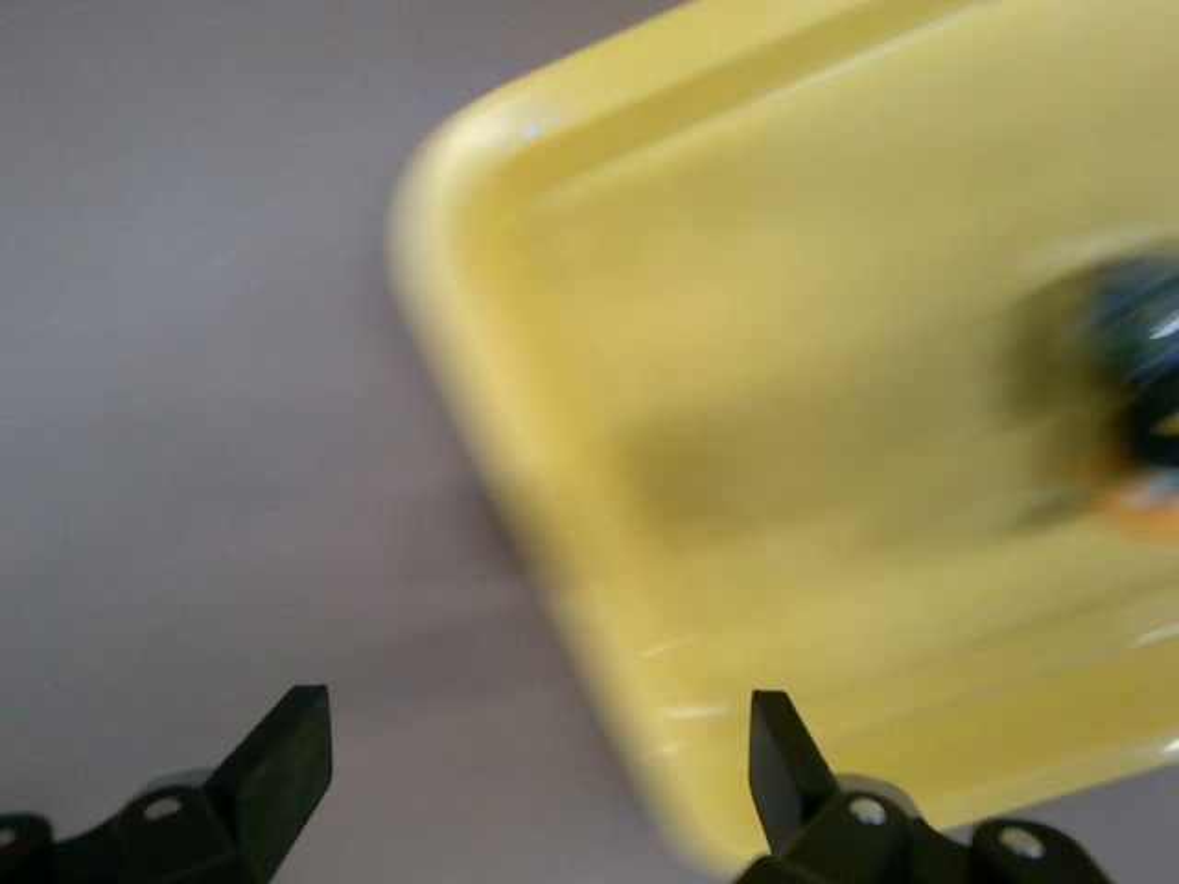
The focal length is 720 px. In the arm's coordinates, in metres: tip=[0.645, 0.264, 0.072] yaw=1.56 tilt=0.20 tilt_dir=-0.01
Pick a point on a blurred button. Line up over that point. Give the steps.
Blurred button: pixel (1132, 389)
Going straight down, the gripper lands at: (558, 555)
Error right in the image ≈ 0.162 m
Error up in the image ≈ 0.060 m
Image right, in the arm's axes = (cos(yaw), sin(yaw)) = (cos(1.56), sin(1.56)) = (0.011, 1.000)
Image up, in the arm's axes = (-sin(yaw), cos(yaw)) = (-1.000, 0.011)
Move = error right × image right + error up × image up = 0.162 × (0.011, 1.000) + 0.060 × (-1.000, 0.011) = (-0.058, 0.163) m
Target = tip + move = (0.645, 0.264) + (-0.058, 0.163) = (0.587, 0.427) m
Length of the move = √((-0.058)² + 0.163²) = 0.173 m
Lined up to begin with (within 0.02 m)? 0.173 ≥ 0.02, so no
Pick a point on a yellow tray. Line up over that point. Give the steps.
Yellow tray: pixel (737, 367)
Going straight down, the gripper lands at: (558, 555)
Error right in the image ≈ 0.056 m
Error up in the image ≈ 0.063 m
Image right, in the arm's axes = (cos(yaw), sin(yaw)) = (cos(1.56), sin(1.56)) = (0.011, 1.000)
Image up, in the arm's axes = (-sin(yaw), cos(yaw)) = (-1.000, 0.011)
Move = error right × image right + error up × image up = 0.056 × (0.011, 1.000) + 0.063 × (-1.000, 0.011) = (-0.062, 0.057) m
Target = tip + move = (0.645, 0.264) + (-0.062, 0.057) = (0.583, 0.321) m
Length of the move = √((-0.062)² + 0.057²) = 0.084 m
Lined up to begin with (within 0.02 m)? 0.084 ≥ 0.02, so no
